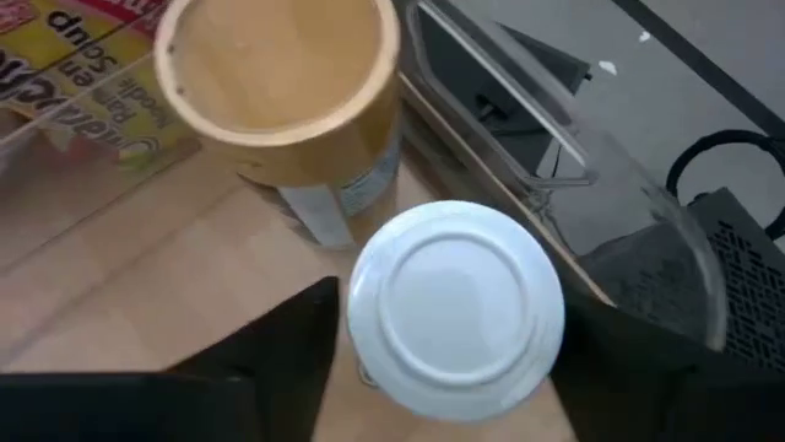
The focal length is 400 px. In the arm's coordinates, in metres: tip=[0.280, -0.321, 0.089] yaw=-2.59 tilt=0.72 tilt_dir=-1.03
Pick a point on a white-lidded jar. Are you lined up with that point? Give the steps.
White-lidded jar: at (456, 306)
Where the gripper would land, going straight down: (433, 290)
Offset right in the image ≈ 0.002 m
Offset up in the image ≈ -0.007 m
Image right, in the arm's axes = (cos(yaw), sin(yaw)) = (cos(-2.59), sin(-2.59)) = (-0.852, -0.524)
Image up, in the arm's axes = (-sin(yaw), cos(yaw)) = (0.524, -0.852)
Move = offset right × image right + offset up × image up = 0.002 × (-0.852, -0.524) + (-0.007) × (0.524, -0.852) = (-0.005, 0.005) m
Goal = tip + move = (0.280, -0.321) + (-0.005, 0.005) = (0.275, -0.316) m
Length of the move = √((-0.005)² + 0.005²) = 0.007 m
Lined up (within 0.02 m)? 0.007 < 0.02, so yes
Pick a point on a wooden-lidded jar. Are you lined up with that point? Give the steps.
Wooden-lidded jar: at (281, 80)
Where the gripper would land, going straight down: (433, 290)
Offset right in the image ≈ -0.040 m
Offset up in the image ≈ 0.048 m
Image right, in the arm's axes = (cos(yaw), sin(yaw)) = (cos(-2.59), sin(-2.59)) = (-0.852, -0.524)
Image up, in the arm's axes = (-sin(yaw), cos(yaw)) = (0.524, -0.852)
Move = offset right × image right + offset up × image up = -0.040 × (-0.852, -0.524) + 0.048 × (0.524, -0.852) = (0.059, -0.020) m
Goal = tip + move = (0.280, -0.321) + (0.059, -0.020) = (0.339, -0.341) m
Length of the move = √(0.059² + (-0.020)²) = 0.062 m
Lined up (within 0.02 m)? 0.062 ≥ 0.02, so no
